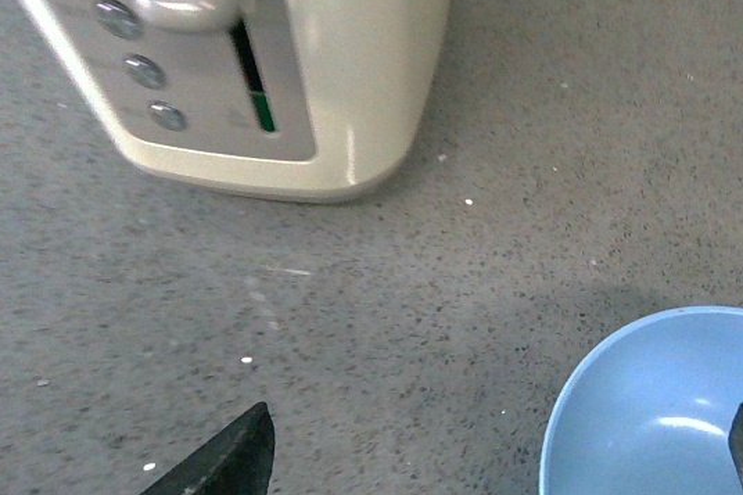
Input: right or left: which way should the cream appliance at [275, 82] be moved, in this photo, to come into line with the gripper?
A. left
B. right
Output: B.
Input: If the goal is to close the gap to the cream appliance at [275, 82], should the gripper travel up or down in the image?
A. up
B. down
Output: A.
